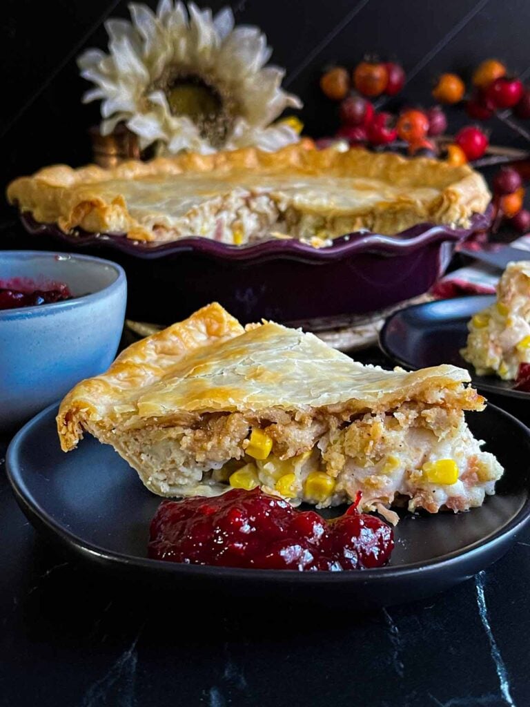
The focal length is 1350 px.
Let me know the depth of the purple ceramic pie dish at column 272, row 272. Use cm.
63.8 cm

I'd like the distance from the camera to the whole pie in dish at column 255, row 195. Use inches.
30.9 in

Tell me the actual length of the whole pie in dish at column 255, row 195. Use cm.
27.9 cm

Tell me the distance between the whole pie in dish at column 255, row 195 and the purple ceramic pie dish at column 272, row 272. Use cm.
15.7 cm

